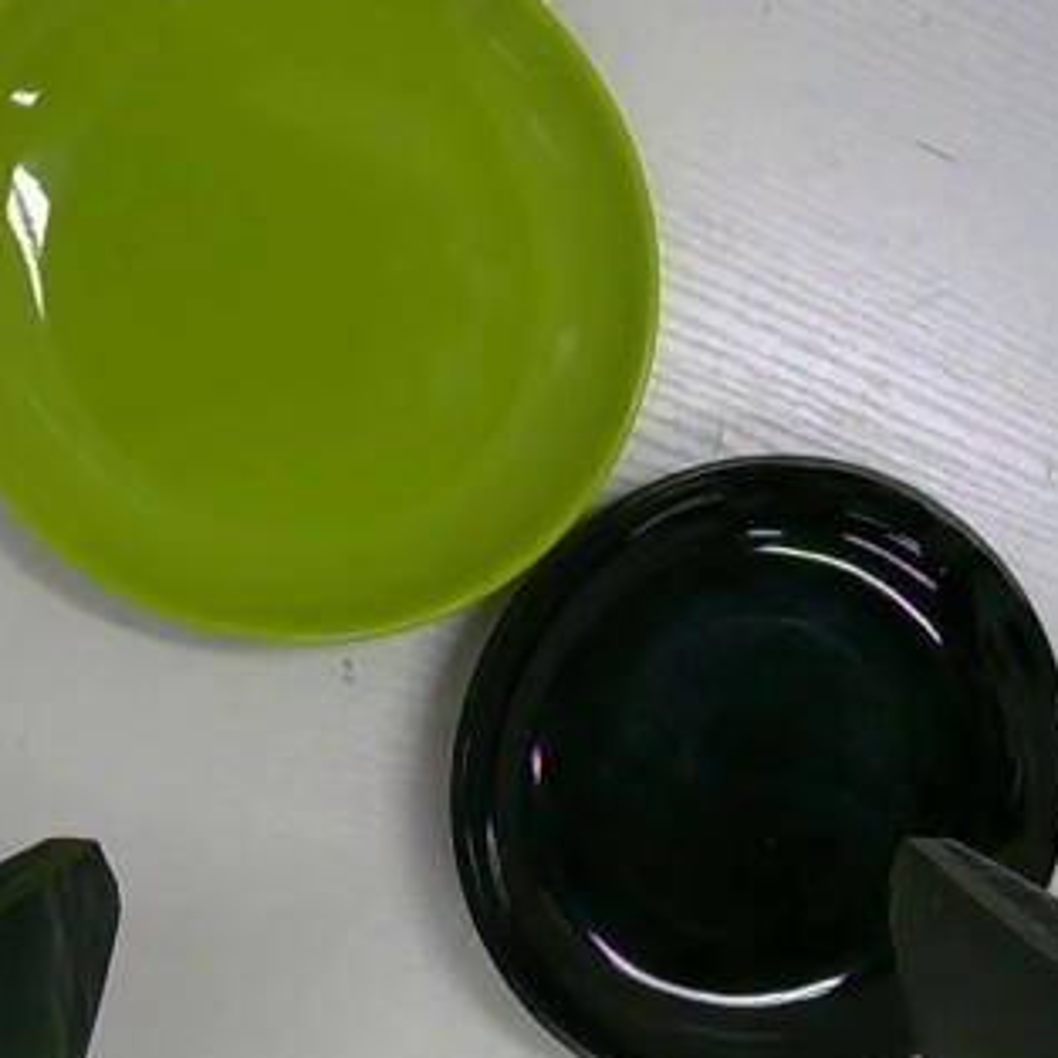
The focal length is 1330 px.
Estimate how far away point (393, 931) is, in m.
0.300
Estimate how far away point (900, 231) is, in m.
0.307
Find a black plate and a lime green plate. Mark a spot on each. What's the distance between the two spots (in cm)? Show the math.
Black plate: pixel (775, 670), depth ≈ 30.8 cm
Lime green plate: pixel (285, 245), depth ≈ 27.4 cm
Difference across the image ≈ 13.8 cm
Depth difference = 30.8 − 27.4 = 3.4 cm
Total distance = √(difference across the image² + depth difference²) = √(13.8² + 3.4²) = 14.2 cm
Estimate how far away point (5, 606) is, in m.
0.274
